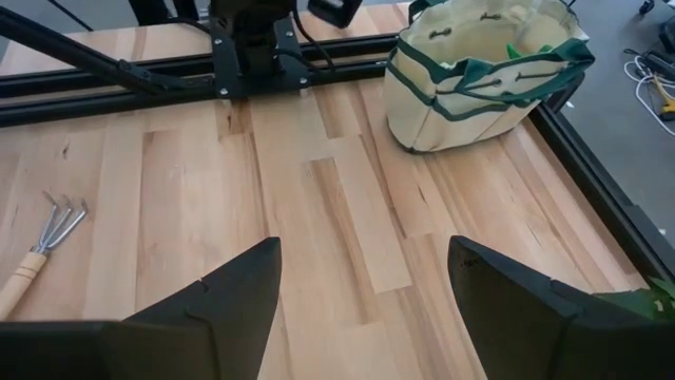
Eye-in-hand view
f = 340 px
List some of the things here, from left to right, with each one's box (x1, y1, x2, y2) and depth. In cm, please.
- beige canvas tool bag: [385, 0, 595, 152]; 31.9 cm
- yellow tool: [654, 76, 675, 121]; 172.0 cm

